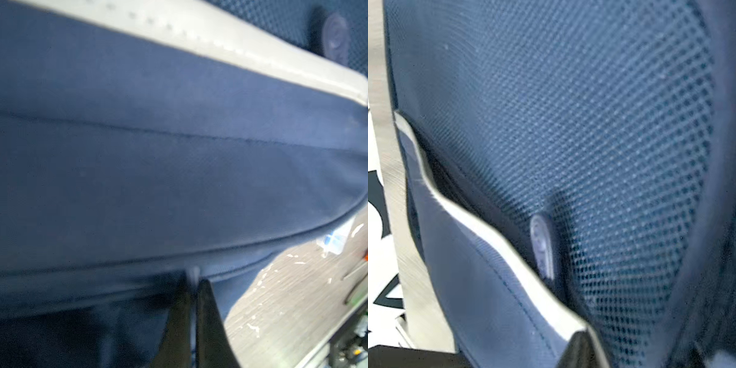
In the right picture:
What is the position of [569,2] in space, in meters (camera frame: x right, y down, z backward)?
(0.004, -0.036, -0.074)

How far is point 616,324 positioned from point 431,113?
0.12 m

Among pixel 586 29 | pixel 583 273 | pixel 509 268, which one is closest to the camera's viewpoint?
pixel 586 29

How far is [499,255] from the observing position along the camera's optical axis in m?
0.13

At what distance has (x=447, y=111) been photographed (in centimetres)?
15.2

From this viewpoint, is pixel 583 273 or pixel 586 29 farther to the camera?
pixel 583 273

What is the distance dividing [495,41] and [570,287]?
0.219 feet

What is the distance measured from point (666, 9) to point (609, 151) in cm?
3.1

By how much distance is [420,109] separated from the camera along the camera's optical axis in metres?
0.18

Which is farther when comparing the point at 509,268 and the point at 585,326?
the point at 509,268

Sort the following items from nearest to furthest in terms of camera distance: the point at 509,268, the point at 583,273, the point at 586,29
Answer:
the point at 586,29, the point at 583,273, the point at 509,268

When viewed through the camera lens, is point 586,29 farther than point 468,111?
No

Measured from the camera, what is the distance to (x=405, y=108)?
0.20 metres

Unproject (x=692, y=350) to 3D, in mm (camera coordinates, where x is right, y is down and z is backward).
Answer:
(31, 34, -78)

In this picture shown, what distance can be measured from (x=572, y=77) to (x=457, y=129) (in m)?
0.08

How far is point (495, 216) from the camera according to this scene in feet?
0.43

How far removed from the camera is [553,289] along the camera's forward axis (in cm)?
10.0

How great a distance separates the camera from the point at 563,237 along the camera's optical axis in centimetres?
9.7

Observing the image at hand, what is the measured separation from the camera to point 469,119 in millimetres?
136

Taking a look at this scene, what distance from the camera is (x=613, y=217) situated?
8.0 centimetres

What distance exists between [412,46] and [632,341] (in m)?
0.15

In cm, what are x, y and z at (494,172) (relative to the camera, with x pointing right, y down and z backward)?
(-1.8, -0.4, -12.7)

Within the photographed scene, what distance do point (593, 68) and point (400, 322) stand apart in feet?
2.64
